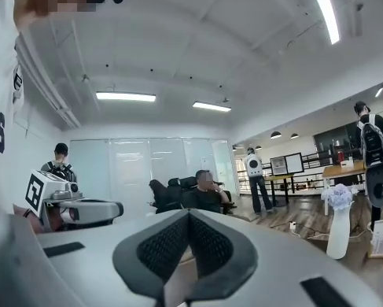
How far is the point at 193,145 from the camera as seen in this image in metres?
4.00

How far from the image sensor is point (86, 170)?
2460mm

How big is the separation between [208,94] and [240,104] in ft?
4.74

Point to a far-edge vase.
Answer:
(337,232)

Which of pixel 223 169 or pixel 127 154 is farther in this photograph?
pixel 223 169

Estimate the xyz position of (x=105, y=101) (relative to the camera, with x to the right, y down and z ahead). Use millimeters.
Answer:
(-2479, -1517, 2845)

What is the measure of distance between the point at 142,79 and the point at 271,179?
406.3 centimetres

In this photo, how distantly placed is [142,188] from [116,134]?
66.47 inches

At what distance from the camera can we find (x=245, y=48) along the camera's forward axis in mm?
2135

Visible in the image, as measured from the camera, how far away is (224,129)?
479.4 cm

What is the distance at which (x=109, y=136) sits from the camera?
2896 mm

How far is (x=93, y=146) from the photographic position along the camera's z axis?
8.726ft

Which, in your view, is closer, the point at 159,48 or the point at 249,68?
the point at 159,48

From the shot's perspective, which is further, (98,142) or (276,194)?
(276,194)

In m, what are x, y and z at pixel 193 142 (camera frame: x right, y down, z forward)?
(0.052, -0.389, 4.022)

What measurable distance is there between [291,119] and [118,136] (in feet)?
15.82

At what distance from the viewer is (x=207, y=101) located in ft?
12.87

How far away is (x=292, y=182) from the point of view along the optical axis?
2.79 metres
